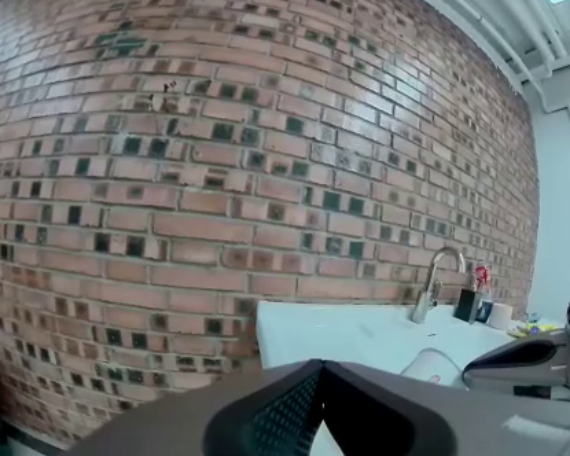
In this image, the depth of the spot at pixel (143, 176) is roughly 47.1 centimetres.
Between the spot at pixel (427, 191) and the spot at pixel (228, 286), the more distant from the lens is the spot at pixel (427, 191).
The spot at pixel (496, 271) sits 71.4 centimetres from the camera.
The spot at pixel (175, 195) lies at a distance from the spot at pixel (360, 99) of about 59.6 centimetres.
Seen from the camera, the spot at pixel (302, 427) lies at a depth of 6.6 centimetres.
